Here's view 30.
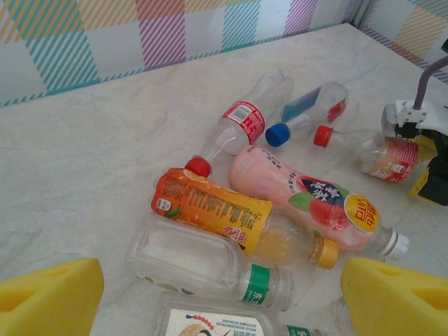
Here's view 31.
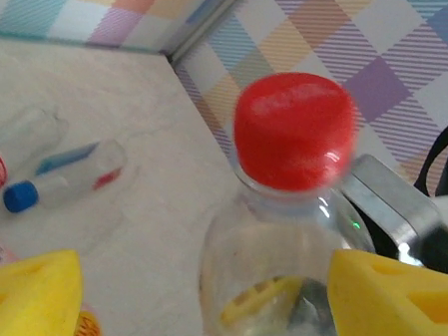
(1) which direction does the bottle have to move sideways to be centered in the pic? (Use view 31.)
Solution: right
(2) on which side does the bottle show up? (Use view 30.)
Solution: right
